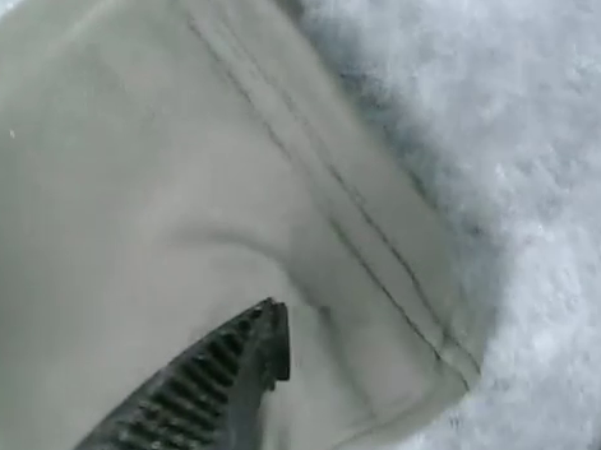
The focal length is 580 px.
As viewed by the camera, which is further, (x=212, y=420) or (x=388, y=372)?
(x=388, y=372)

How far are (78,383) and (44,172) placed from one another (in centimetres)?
6.3

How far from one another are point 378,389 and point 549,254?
0.063 metres

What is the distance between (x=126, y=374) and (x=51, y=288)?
0.034 m

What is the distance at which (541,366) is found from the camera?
0.562 feet

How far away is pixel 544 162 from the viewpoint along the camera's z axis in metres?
0.163

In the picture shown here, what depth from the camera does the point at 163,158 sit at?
0.165m

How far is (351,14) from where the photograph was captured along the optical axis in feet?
0.541

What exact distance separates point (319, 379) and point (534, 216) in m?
0.078

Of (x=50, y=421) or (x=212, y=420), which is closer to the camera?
(x=212, y=420)

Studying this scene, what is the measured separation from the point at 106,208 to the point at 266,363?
77 millimetres

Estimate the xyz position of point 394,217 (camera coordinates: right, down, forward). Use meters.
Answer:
(0.026, -0.002, 0.160)

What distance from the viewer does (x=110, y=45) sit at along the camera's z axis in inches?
6.40

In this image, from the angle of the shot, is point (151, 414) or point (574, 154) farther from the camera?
point (574, 154)

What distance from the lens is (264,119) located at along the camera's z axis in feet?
0.529

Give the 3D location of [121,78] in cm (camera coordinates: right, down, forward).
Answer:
(-4.9, -4.1, 16.4)

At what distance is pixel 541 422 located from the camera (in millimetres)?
173

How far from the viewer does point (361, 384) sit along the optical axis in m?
0.167

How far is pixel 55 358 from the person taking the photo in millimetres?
176

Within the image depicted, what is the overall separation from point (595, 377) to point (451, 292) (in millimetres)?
52

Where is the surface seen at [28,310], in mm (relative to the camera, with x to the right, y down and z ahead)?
(-81, 26, 176)
